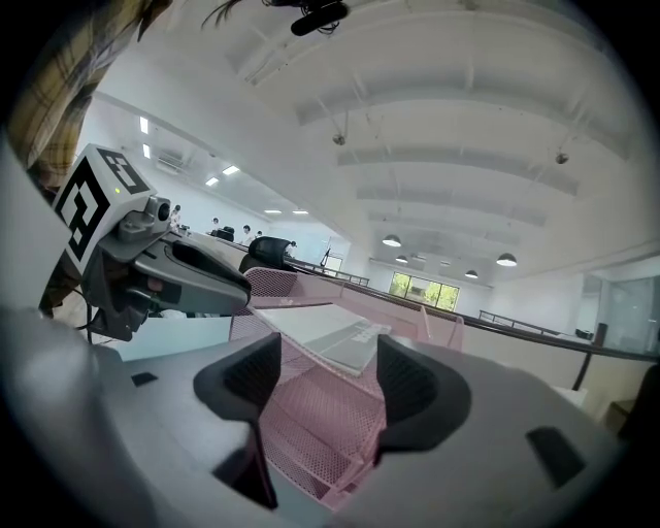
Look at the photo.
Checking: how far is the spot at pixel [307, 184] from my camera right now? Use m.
3.18 metres
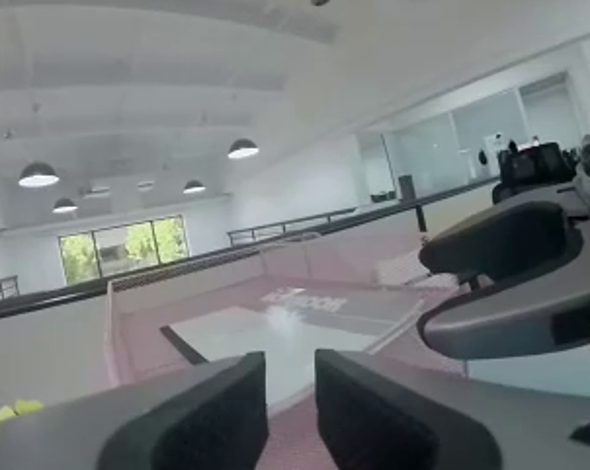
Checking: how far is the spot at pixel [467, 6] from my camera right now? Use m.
2.47 metres
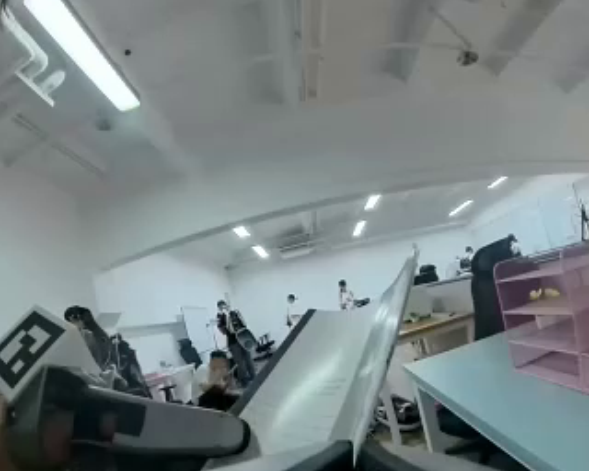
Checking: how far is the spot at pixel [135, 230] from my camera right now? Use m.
3.26 metres
